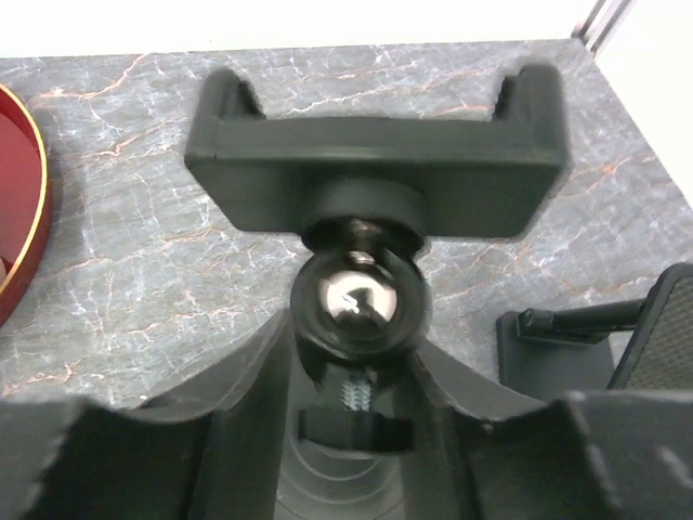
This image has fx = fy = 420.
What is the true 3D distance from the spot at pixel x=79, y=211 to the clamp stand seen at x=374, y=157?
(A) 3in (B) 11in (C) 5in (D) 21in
B
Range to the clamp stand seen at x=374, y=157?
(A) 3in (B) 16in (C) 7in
A
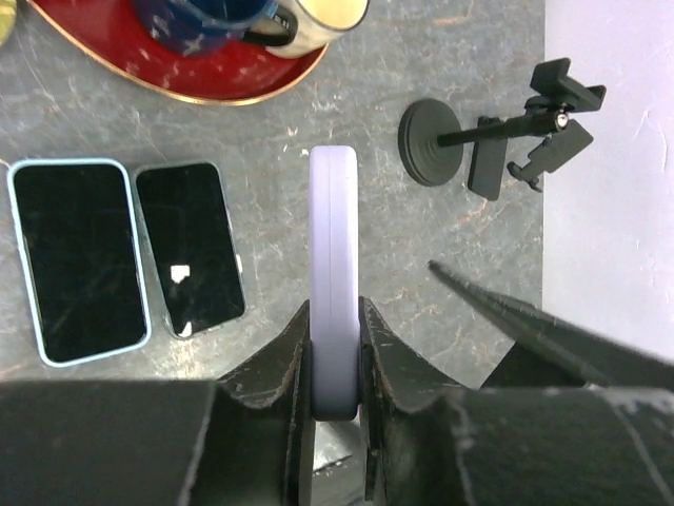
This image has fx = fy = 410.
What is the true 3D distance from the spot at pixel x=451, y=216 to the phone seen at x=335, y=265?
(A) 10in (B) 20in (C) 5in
B
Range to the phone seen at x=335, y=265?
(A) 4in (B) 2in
A
